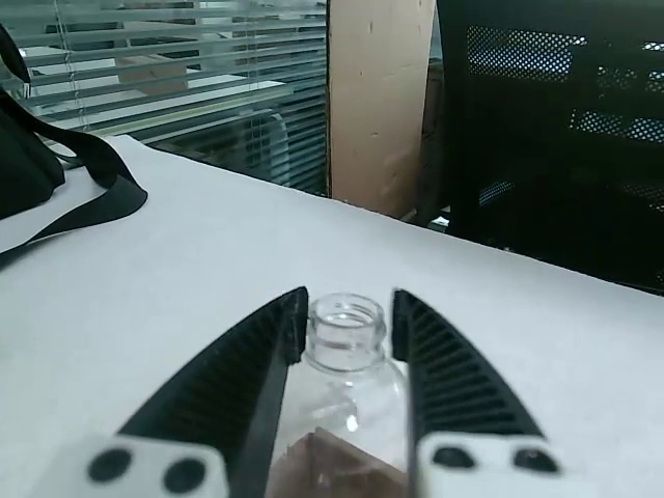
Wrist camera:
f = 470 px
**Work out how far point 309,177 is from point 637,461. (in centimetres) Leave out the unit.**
99.9

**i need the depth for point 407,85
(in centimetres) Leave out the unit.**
119.2

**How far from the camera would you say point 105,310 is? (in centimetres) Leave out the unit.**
32.4

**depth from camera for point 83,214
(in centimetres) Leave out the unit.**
43.4

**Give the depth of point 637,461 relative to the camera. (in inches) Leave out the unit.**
8.8

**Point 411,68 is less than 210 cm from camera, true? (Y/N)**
Y.

